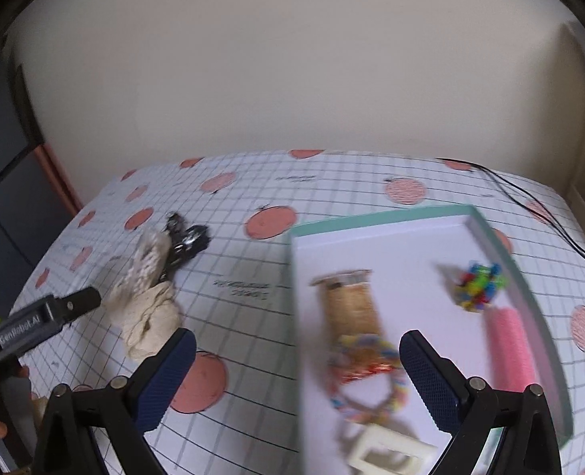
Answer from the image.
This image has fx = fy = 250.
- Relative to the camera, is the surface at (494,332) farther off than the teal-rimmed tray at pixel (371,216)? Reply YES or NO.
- NO.
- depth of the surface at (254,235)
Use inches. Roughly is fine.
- 12in.
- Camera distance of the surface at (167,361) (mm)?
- 73mm.
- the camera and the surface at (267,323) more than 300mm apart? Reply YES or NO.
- NO.
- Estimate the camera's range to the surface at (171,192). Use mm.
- 461mm.
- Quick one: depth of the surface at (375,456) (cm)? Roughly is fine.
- 12cm.
